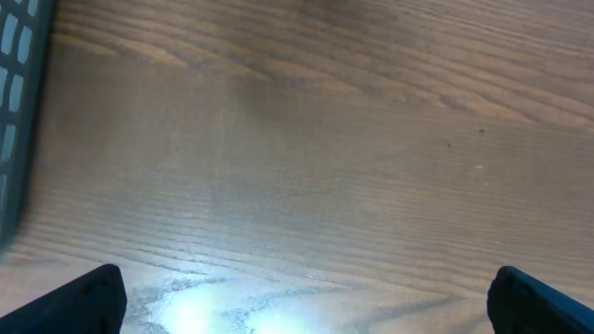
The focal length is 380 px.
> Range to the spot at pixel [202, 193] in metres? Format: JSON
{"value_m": 0.340}
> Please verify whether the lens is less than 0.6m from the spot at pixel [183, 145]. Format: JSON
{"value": true}
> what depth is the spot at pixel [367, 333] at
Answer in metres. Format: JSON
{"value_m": 0.355}
